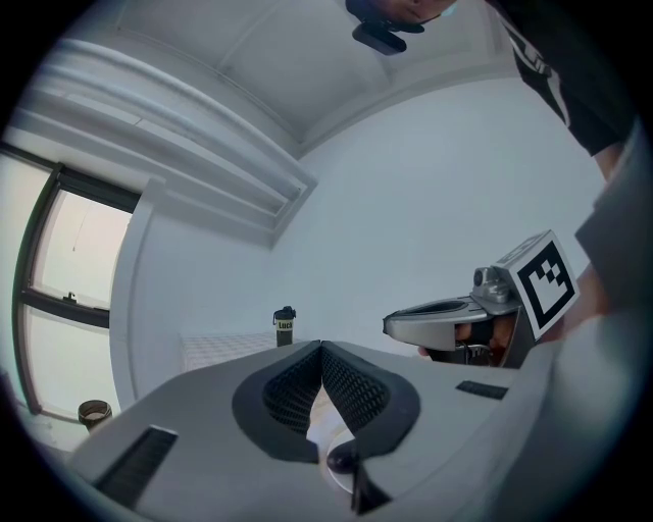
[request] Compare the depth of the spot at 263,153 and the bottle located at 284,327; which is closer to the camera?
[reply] the bottle located at 284,327
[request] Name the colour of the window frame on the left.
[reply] The window frame is black.
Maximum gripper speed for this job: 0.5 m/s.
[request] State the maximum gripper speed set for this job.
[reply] 0.5 m/s
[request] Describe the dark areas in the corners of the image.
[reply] The corners are blacked out by the rounded edge of the wide fisheye view.
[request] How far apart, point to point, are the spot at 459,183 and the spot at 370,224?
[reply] ~0.497 m
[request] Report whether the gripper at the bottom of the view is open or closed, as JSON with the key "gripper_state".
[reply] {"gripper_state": "closed"}
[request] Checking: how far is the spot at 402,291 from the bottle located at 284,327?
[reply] ~0.570 m
